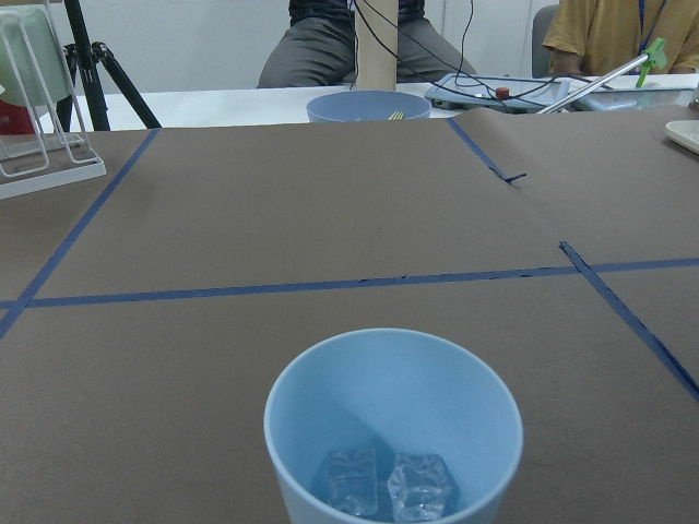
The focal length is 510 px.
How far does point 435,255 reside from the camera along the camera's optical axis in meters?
0.397

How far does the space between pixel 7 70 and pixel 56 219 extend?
168 millimetres

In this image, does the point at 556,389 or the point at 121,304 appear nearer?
the point at 556,389

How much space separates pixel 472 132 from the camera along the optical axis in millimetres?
654

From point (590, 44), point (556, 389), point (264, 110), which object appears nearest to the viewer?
point (556, 389)

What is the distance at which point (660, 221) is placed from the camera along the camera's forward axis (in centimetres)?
44.2

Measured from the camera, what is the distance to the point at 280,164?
569 millimetres

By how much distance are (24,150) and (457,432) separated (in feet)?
2.014

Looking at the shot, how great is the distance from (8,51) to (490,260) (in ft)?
1.600

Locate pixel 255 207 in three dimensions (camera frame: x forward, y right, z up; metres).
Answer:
(0.474, -0.089, 0.053)

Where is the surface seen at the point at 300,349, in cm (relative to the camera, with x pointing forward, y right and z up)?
(30.5, -3.0, -5.1)

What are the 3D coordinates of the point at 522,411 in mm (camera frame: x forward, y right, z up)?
(263, 89, -76)

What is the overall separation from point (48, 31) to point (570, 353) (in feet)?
1.836

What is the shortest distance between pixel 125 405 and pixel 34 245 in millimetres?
224

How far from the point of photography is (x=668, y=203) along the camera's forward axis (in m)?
0.472

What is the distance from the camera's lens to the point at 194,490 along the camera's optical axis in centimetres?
22.6

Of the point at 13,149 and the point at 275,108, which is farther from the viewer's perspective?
the point at 275,108

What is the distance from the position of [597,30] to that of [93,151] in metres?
1.453

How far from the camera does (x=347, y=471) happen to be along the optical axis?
19.1 centimetres

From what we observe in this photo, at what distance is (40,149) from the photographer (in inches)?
22.83

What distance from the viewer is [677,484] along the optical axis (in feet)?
0.737

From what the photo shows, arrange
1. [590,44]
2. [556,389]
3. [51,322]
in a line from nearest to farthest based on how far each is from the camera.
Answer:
[556,389] → [51,322] → [590,44]

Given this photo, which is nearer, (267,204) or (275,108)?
(267,204)
